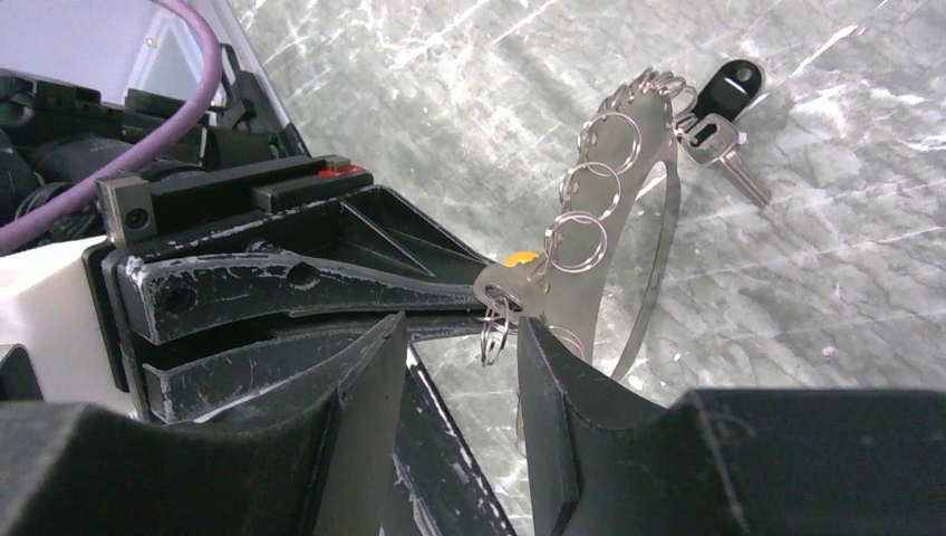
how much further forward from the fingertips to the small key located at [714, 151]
about 0.124 meters
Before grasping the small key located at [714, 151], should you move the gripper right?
yes
